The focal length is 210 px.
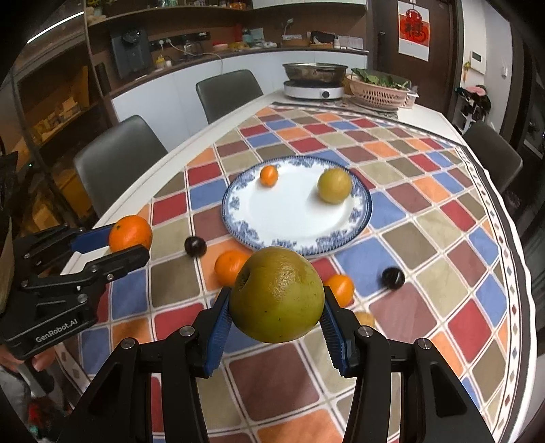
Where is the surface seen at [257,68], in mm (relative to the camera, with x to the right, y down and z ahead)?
(-153, -1398, 1357)

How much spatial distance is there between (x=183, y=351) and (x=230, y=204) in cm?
25.4

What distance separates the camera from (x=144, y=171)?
70.5cm

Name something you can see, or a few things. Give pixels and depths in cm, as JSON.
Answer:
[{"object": "green-brown pear", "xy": [277, 295], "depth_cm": 8.4}, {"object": "plate", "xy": [283, 215], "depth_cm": 28.9}]

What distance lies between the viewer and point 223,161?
412mm

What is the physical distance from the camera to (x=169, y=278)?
0.240 meters

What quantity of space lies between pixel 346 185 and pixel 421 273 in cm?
15.4

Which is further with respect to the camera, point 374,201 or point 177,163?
point 177,163

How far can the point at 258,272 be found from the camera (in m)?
0.089

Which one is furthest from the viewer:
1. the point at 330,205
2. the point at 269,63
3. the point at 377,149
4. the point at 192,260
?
the point at 269,63

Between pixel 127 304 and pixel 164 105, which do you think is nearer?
pixel 127 304

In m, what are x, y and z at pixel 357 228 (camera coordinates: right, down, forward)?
(0.102, -0.008, 0.248)

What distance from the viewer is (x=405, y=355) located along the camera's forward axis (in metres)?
0.062

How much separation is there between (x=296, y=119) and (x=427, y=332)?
1.915ft

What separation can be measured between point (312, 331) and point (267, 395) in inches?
3.06

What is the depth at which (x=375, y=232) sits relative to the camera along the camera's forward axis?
25.9 centimetres

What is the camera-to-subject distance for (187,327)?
76 millimetres

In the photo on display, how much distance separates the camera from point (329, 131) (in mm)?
470
